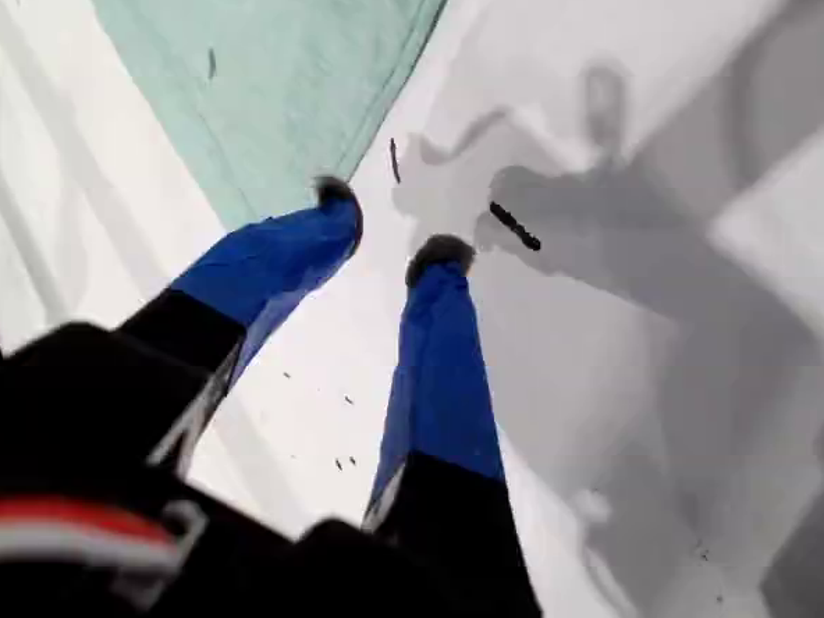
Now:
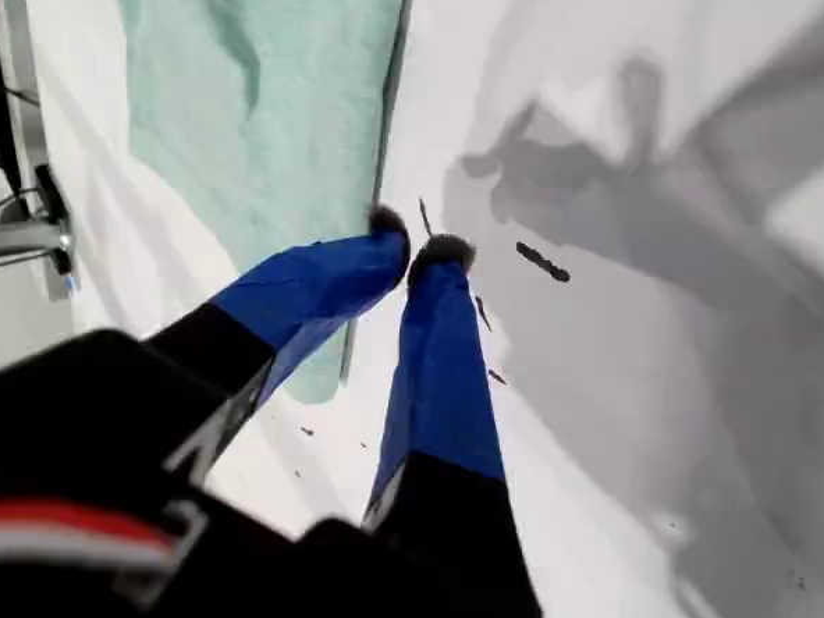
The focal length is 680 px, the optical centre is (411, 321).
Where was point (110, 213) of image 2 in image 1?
out of view
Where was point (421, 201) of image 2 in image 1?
[392, 140]
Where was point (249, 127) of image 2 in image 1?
[192, 23]
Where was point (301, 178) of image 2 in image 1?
[250, 94]
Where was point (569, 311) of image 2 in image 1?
[529, 281]
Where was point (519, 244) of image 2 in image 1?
[493, 204]
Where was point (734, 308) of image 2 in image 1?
[693, 307]
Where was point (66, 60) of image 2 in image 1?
out of view
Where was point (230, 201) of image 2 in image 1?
[157, 97]
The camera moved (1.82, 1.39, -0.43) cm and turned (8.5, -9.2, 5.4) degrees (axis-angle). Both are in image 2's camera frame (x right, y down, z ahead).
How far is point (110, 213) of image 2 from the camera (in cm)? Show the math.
Match in image 1: out of view, so can't triangulate
Depth by eye ~ 48.5 cm
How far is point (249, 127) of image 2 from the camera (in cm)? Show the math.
Match in image 1: (192, 23)
Lens distortion: small
With the camera's turn undone = (192, 23) rotated by (-8.5, 9.2, -5.4) degrees = (295, 160)
Shift in x = 295 - 249 = 46 px
Pixels from centre = 295 - 411 = -116 px
Depth = (focal length * move right - pixels from centre * move ahead) / shift = (680 * 1.82 - (-116) * (-0.43)) / 46 = (1237.6 - 49.88) / 46 = 1187.72 / 46 = 25.8 cm
